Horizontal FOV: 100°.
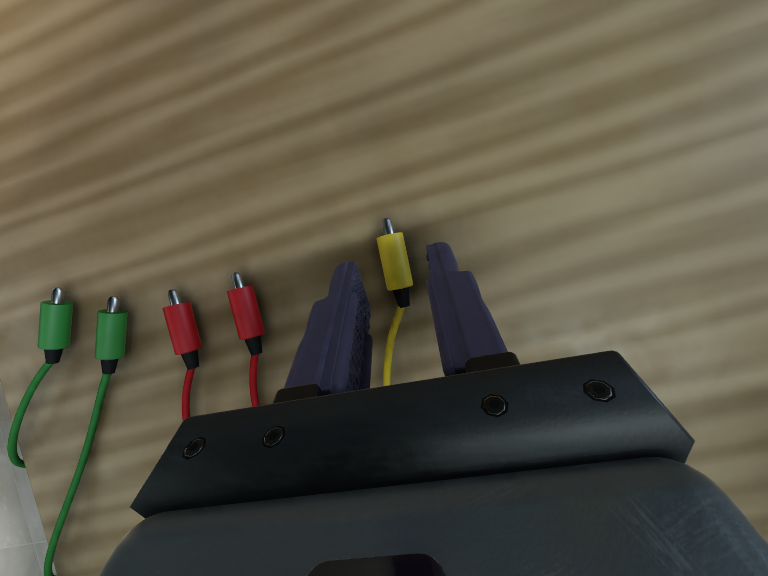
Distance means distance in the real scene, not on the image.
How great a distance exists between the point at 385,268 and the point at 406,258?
0.039 ft

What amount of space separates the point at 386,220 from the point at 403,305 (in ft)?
0.146

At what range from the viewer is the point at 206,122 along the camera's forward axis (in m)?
0.183

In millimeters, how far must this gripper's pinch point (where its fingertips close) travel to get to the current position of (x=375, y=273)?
26

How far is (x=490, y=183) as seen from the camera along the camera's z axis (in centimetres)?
16.6

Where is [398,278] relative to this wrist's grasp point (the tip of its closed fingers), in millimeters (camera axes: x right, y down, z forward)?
(1, 0, 8)

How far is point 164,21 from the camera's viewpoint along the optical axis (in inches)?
7.19

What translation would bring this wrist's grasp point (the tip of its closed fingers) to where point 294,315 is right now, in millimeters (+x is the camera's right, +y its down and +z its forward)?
(-58, 21, 31)

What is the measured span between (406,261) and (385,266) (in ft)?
0.036

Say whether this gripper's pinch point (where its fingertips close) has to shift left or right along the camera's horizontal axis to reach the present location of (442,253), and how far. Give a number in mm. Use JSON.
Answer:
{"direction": "right", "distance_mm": 18}

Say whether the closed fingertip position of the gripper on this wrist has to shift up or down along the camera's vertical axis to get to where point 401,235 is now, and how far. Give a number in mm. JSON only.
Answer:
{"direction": "up", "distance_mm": 22}

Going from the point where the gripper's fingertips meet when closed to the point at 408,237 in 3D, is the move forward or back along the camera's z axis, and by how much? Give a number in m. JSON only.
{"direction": "forward", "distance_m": 0.020}

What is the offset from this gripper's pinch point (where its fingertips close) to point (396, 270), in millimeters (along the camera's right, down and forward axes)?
(0, -4, 8)

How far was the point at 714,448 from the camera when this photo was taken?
0.161 m

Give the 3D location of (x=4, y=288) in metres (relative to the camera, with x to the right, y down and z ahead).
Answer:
(-0.247, 0.000, 0.209)

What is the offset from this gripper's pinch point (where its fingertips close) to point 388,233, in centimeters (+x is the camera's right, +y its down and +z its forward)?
(-0.4, -2.3, 1.1)

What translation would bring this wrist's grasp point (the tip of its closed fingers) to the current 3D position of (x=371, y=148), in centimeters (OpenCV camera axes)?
(-1.3, -7.0, 1.9)

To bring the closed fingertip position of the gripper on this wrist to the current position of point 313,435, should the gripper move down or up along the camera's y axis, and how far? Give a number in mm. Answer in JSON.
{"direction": "down", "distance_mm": 33}

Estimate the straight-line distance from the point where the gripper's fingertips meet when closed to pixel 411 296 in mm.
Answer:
25

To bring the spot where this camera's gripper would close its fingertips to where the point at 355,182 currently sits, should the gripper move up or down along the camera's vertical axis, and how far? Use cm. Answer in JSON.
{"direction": "up", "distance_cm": 5.3}
